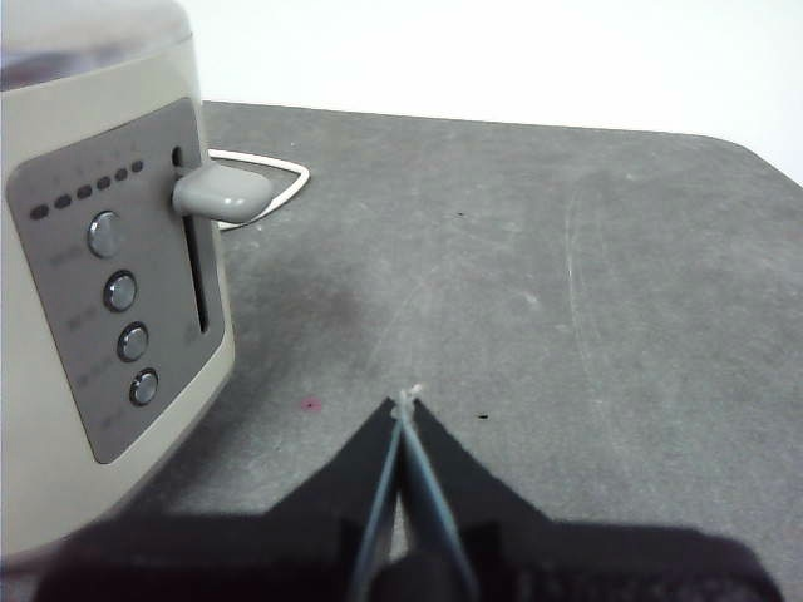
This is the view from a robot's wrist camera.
[request] If I poke the toaster on its left side, will it slide toward the centre of the photo?
[reply] yes
[request] If the toaster were slid sideways to the farther side edge of the photo, which edge would it reach, right or left?
[reply] right
